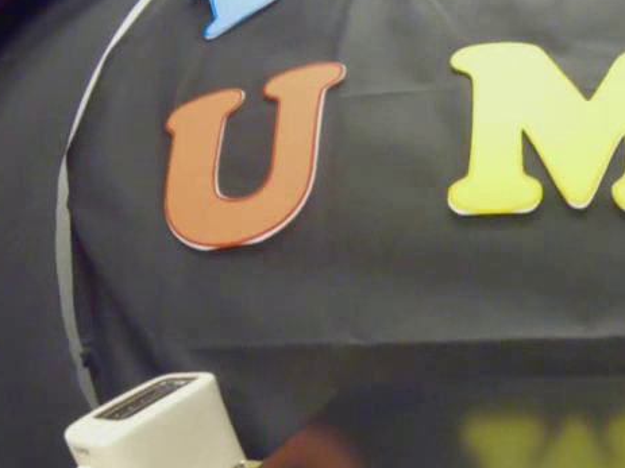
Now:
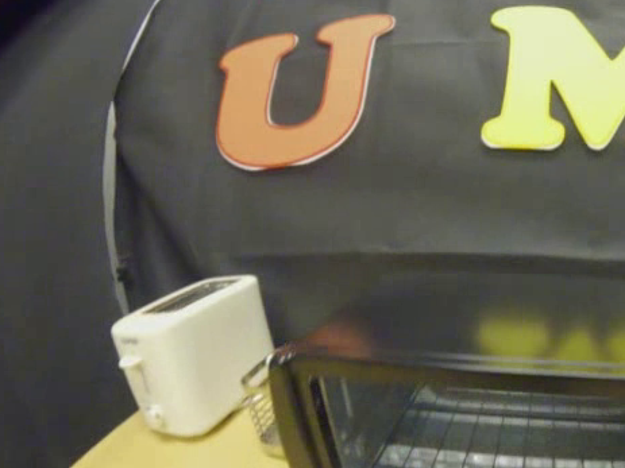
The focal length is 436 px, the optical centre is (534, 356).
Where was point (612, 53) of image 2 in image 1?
[587, 92]
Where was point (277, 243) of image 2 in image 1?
[236, 333]
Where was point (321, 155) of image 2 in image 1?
[275, 231]
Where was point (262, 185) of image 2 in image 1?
[216, 267]
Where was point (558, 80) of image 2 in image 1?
[529, 128]
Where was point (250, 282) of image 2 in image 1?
[208, 381]
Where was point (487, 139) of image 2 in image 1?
[456, 204]
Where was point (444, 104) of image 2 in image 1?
[405, 164]
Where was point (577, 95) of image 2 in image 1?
[552, 144]
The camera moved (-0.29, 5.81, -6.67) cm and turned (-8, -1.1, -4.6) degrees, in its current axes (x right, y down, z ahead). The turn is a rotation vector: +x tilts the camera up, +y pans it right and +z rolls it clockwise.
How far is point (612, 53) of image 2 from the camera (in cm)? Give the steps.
In image 1: (587, 92)
Lens distortion: too large to triangulate
Depth ≈ 48.2 cm
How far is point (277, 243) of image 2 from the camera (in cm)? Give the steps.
In image 1: (236, 333)
Lens distortion: too large to triangulate
Depth ≈ 56.4 cm
